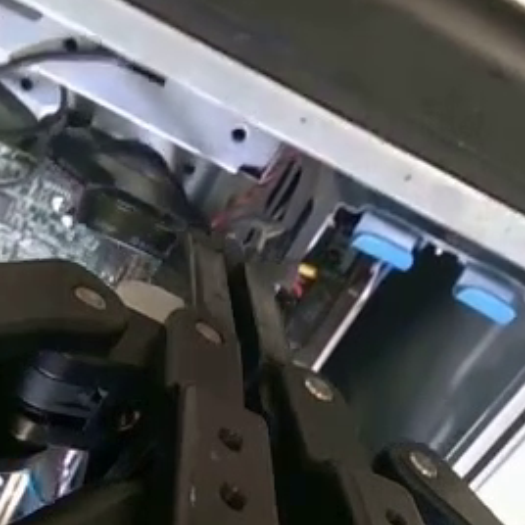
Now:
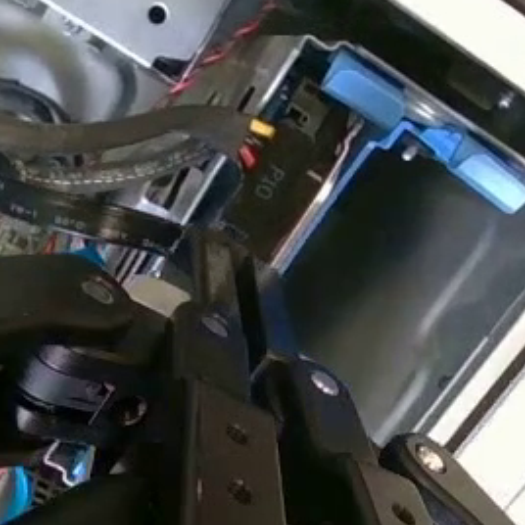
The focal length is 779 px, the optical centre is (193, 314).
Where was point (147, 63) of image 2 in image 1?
[230, 168]
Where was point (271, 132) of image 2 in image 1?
[313, 274]
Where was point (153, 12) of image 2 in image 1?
[236, 133]
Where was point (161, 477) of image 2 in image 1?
on the gripper
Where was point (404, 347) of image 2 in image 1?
[443, 392]
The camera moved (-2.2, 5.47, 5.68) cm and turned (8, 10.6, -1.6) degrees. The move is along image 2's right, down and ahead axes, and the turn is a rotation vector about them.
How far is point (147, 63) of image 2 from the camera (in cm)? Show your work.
Match in image 1: (230, 168)
Lens distortion: small
Corrected for the turn = (230, 168) rotated by (-8, -10.6, 1.6) degrees = (88, 277)
Shift in y = 277 - 63 = 214 px
Pixels from centre = 277 - 314 = -37 px
Depth = (focal length * move down - pixels from centre * move ahead) / shift = (779 * 5.47 - (-37) * 5.68) / 214 = (4261.13 - (-210.16)) / 214 = 4471.29 / 214 = 20.9 cm
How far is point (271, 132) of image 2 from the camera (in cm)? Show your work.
Match in image 1: (313, 274)
Lens distortion: small
Corrected for the turn = (313, 274) rotated by (-8, -10.6, 1.6) degrees = (167, 384)
Shift in y = 384 - 132 = 252 px
Pixels from centre = 384 - 314 = 70 px
Depth = (focal length * move down - pixels from centre * move ahead) / shift = (779 * 5.47 - 70 * 5.68) / 252 = (4261.13 - 397.6) / 252 = 3863.53 / 252 = 15.3 cm
